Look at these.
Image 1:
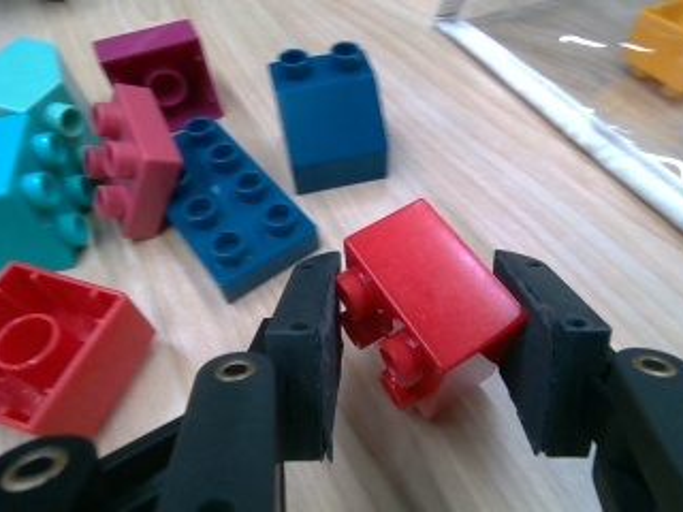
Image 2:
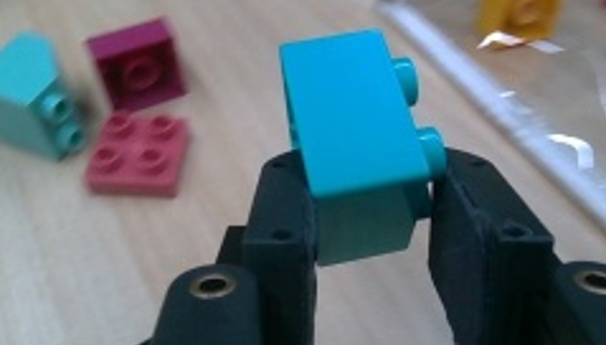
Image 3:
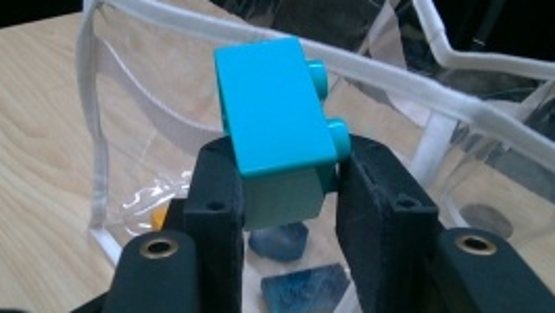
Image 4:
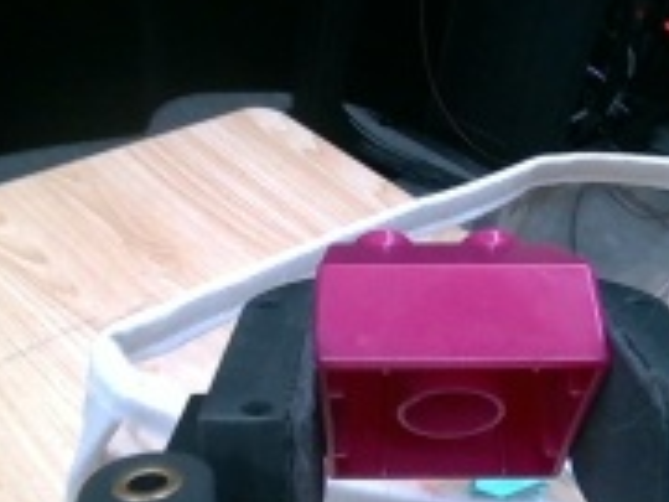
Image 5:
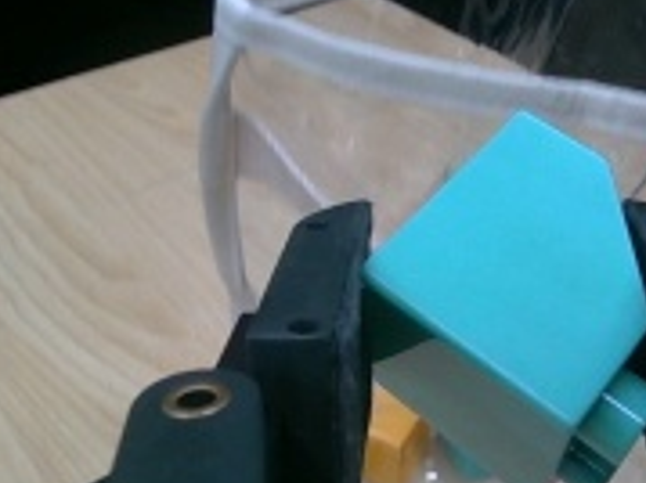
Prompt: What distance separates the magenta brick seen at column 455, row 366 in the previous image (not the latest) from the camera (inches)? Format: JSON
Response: {"answer_in": 3.4}

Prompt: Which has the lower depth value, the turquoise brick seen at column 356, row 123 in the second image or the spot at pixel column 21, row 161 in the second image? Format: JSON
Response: {"answer": "turquoise brick seen at column 356, row 123 in the second image"}

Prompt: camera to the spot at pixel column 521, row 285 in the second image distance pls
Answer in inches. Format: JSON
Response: {"answer_in": 2.9}

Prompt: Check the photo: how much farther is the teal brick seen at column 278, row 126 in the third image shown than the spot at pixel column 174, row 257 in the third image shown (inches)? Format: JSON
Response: {"answer_in": 1.1}

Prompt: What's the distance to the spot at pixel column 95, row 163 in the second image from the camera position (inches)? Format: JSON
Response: {"answer_in": 7.8}

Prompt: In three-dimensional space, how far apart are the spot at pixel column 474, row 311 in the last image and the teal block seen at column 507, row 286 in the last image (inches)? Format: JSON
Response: {"answer_in": 0.2}

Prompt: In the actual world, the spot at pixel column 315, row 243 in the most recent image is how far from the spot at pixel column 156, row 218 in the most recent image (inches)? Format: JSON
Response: {"answer_in": 14.9}

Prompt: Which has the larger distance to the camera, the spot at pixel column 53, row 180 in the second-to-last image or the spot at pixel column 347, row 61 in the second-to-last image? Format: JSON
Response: {"answer": "spot at pixel column 347, row 61 in the second-to-last image"}

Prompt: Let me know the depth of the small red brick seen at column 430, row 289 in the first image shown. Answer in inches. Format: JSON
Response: {"answer_in": 3.0}

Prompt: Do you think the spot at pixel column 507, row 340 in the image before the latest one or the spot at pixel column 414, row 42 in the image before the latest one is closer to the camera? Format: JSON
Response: {"answer": "spot at pixel column 507, row 340 in the image before the latest one"}

